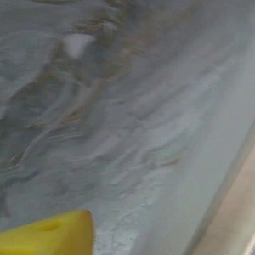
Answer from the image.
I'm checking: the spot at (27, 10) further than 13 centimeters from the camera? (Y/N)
Y.
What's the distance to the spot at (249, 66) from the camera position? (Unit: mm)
Approximately 227 millimeters.
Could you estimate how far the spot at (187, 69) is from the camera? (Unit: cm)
Approximately 23.6 centimeters.
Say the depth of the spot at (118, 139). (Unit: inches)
Approximately 9.7 inches.
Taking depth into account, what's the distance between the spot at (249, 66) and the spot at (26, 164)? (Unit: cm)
Approximately 17.8 centimeters.
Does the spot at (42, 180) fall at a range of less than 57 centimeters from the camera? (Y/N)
Y.
